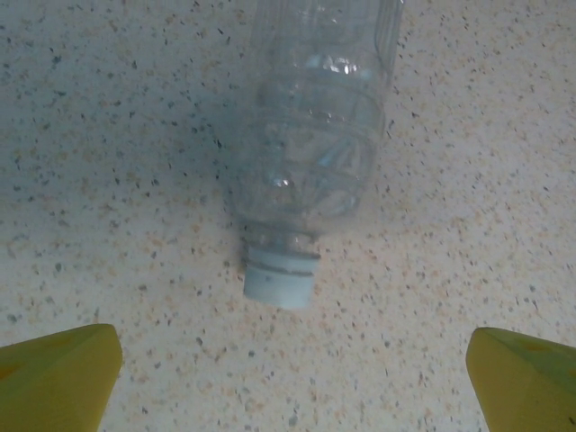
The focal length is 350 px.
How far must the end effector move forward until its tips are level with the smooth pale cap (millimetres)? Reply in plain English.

Approx. 47 mm.

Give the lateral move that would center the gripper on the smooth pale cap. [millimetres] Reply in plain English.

About 5 mm left, I think.

